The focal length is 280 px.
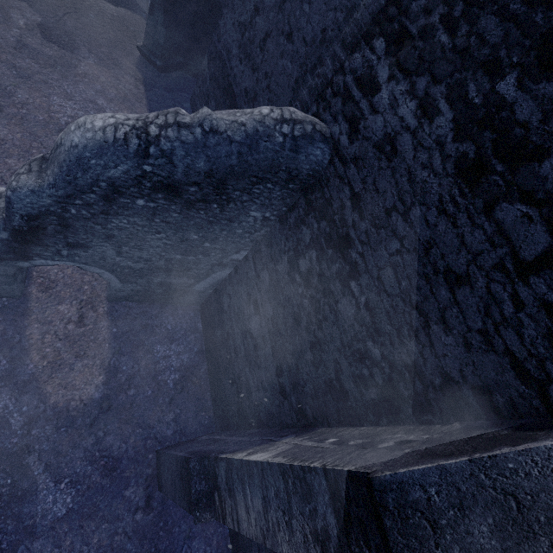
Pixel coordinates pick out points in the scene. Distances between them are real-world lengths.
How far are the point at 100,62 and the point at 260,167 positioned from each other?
28.4 ft

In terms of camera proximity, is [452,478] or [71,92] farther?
[71,92]

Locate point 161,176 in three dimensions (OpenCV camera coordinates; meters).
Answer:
(-1.23, -1.07, 2.96)

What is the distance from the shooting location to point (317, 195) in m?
3.35

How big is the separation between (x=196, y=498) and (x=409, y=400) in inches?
99.2

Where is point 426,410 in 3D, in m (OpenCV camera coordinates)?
(1.21, 1.09, 2.24)

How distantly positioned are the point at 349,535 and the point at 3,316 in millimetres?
5783

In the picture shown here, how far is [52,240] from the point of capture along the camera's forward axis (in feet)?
11.8

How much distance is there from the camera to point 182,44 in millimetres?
9336

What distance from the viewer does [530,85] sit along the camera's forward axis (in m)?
1.77

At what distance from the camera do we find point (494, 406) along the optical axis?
6.16 ft

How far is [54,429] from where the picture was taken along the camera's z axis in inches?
170

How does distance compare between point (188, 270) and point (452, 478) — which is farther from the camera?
point (188, 270)

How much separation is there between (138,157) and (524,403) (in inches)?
147

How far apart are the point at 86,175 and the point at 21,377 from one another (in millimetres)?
3671

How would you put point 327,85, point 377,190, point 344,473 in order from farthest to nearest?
point 327,85 > point 377,190 > point 344,473

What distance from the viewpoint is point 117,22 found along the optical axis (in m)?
9.27

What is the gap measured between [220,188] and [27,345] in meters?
4.27

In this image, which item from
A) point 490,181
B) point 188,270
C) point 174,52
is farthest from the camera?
point 174,52

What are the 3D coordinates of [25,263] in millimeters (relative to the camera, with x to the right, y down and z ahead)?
(-3546, -189, 3906)

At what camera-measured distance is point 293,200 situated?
3.68m

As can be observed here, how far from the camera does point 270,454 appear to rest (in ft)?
8.18
